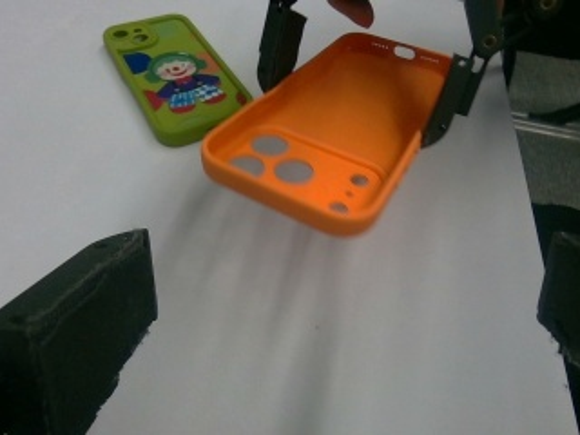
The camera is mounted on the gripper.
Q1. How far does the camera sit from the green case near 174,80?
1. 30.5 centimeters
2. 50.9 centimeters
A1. 1. 30.5 centimeters

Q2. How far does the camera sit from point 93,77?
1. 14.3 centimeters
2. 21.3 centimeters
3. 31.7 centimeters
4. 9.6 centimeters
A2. 3. 31.7 centimeters

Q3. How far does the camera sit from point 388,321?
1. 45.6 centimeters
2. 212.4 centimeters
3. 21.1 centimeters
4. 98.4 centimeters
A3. 3. 21.1 centimeters

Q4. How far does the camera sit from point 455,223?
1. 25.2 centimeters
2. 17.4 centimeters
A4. 1. 25.2 centimeters

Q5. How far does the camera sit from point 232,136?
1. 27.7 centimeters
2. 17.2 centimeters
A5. 2. 17.2 centimeters

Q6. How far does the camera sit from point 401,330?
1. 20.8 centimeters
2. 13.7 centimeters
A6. 1. 20.8 centimeters

